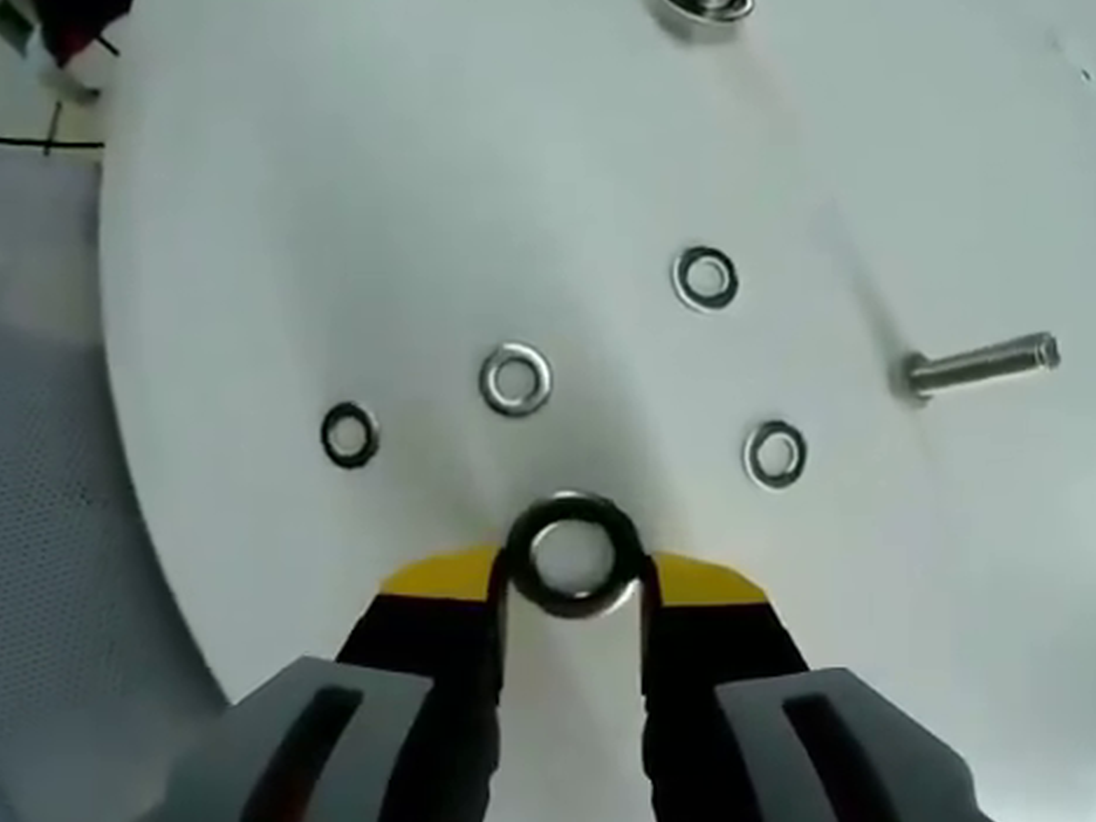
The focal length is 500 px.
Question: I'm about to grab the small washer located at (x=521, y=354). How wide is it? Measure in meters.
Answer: ~0.019 m

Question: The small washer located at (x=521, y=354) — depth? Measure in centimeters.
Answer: ~13.4 cm

